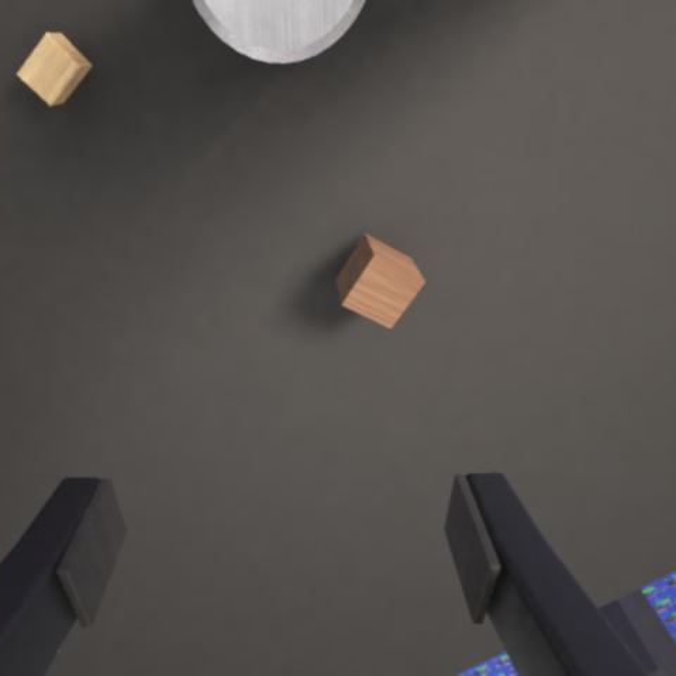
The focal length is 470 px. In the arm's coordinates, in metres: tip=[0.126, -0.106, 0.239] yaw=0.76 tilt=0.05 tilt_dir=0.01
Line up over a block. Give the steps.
Block: at (378, 282)
Spot straight below the gripper: (283, 208)
Offset right in the image: about 0.060 m
Offset up in the image: about -0.037 m
Image right, in the arm's axes = (cos(yaw), sin(yaw)) = (cos(0.76), sin(0.76)) = (0.725, 0.689)
Image up, in the arm's axes = (-sin(yaw), cos(yaw)) = (-0.689, 0.725)
Move = offset right * image right + offset up * image up = 0.060 * (0.725, 0.689) + (-0.037) * (-0.689, 0.725) = (0.069, 0.015) m
Target = tip + move = (0.126, -0.106) + (0.069, 0.015) = (0.195, -0.091) m
Length of the move = sqrt(0.069^2 + 0.015^2) = 0.071 m
Lined up to begin with (within 0.02 m)? 0.071 >= 0.02, so no
